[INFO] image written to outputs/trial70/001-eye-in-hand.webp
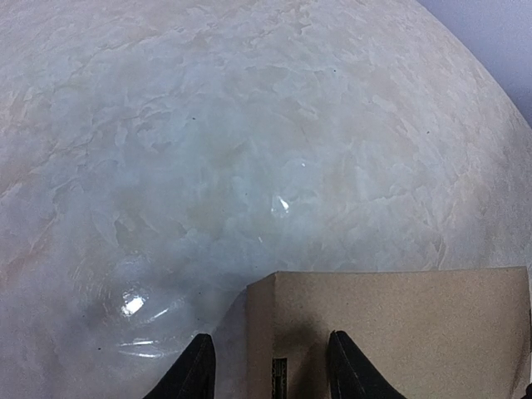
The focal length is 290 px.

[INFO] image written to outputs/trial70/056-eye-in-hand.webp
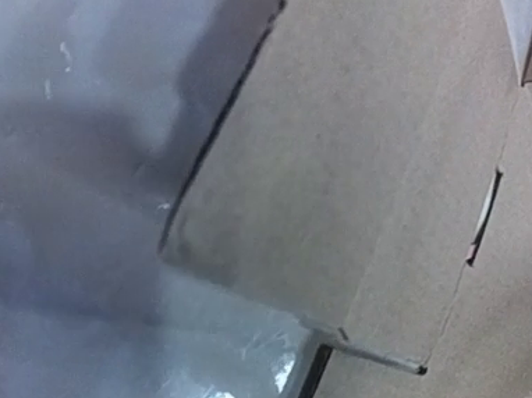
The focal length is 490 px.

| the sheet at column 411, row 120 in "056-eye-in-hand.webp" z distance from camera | 11.5cm |
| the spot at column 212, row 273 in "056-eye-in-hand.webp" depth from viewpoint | 9.1cm |
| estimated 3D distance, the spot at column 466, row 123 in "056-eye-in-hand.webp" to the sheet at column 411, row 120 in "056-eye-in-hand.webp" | 2.2cm |
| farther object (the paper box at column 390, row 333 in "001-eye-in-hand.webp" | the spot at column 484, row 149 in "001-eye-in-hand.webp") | the spot at column 484, row 149 in "001-eye-in-hand.webp" |
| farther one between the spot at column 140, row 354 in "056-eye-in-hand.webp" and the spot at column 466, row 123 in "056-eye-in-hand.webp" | the spot at column 466, row 123 in "056-eye-in-hand.webp" |
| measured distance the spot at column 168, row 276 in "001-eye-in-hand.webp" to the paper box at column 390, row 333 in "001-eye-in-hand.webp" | 10.8cm |
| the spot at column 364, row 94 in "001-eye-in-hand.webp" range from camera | 22.8cm |
